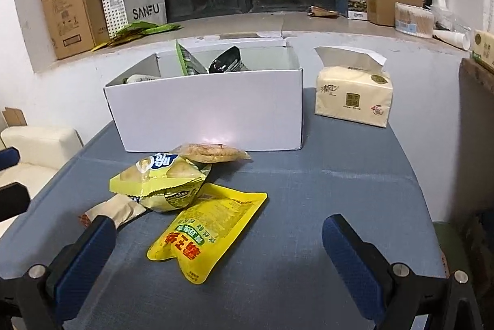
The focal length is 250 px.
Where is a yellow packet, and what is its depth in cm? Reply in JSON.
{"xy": [204, 231], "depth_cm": 23.0}
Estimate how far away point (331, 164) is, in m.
0.310
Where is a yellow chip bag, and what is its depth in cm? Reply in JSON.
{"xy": [163, 181], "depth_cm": 23.9}
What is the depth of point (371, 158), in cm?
30.5
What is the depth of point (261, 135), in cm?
34.5
